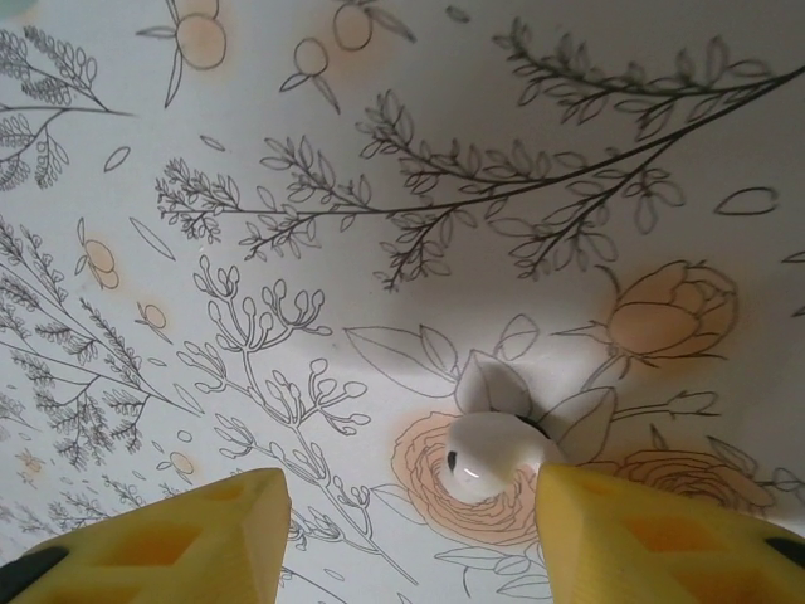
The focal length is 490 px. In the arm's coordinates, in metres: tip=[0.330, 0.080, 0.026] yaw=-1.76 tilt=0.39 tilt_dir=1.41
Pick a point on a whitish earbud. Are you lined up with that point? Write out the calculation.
Whitish earbud: pixel (484, 461)
Spot straight below the gripper: (439, 435)
Error right in the image ≈ 0.012 m
Error up in the image ≈ 0.005 m, ignoring height (the point only appears below the landing spot because of the viewpoint)
Image right, in the arm's axes = (cos(yaw), sin(yaw)) = (cos(-1.76), sin(-1.76)) = (-0.188, -0.982)
Image up, in the arm's axes = (-sin(yaw), cos(yaw)) = (0.982, -0.188)
Move = error right × image right + error up × image up = 0.012 × (-0.188, -0.982) + 0.005 × (0.982, -0.188) = (0.003, -0.013) m
Goal = tip + move = (0.330, 0.080) + (0.003, -0.013) = (0.333, 0.067) m
Distance to move = √(0.003² + (-0.013)²) = 0.013 m
Lined up (within 0.02 m)? 0.013 < 0.02, so yes
